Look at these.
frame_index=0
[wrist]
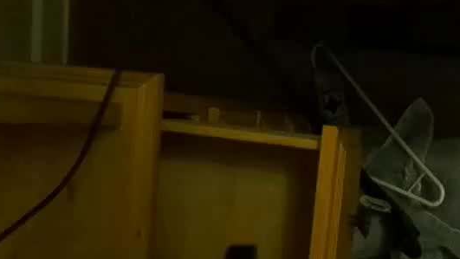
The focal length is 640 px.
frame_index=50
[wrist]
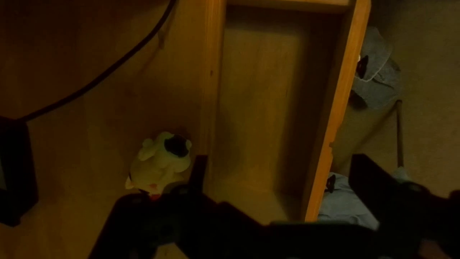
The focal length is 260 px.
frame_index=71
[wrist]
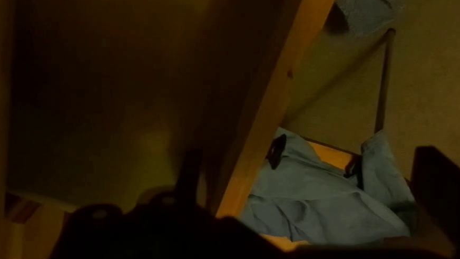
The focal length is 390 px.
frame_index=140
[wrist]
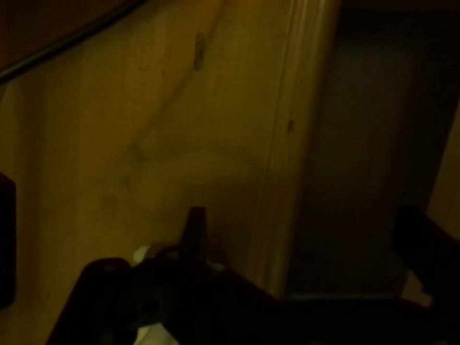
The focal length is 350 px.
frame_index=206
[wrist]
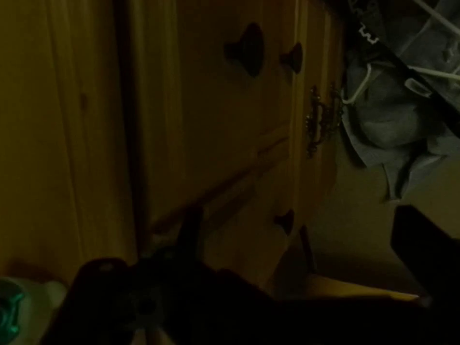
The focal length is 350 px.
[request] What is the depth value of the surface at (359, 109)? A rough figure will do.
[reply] 73 centimetres.
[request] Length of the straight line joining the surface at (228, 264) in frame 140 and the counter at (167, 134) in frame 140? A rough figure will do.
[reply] The distance is about 9 centimetres.
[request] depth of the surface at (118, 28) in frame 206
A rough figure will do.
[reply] It's 15 centimetres away.
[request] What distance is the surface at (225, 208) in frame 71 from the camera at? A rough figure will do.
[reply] 24 centimetres or so.
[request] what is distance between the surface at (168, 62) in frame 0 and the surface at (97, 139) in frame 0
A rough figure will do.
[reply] Around 71 centimetres.
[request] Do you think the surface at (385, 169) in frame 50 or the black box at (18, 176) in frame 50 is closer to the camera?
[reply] The black box at (18, 176) in frame 50 is in front.
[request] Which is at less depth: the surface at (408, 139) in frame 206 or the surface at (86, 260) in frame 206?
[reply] the surface at (86, 260) in frame 206
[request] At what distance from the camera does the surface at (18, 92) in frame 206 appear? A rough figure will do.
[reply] 16 centimetres, roughly.
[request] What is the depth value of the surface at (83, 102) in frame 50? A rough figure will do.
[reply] Estimated at 37 centimetres.
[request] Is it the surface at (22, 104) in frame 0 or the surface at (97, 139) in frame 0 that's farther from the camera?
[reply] That would be the surface at (97, 139) in frame 0.
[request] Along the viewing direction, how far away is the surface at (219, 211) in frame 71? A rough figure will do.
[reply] Roughly 24 centimetres from the viewpoint.
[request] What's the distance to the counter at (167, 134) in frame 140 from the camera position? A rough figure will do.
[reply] 23 centimetres from the camera.
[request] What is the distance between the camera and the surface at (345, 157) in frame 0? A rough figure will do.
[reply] 52 centimetres or so.
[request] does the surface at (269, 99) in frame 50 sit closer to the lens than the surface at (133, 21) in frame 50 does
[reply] no
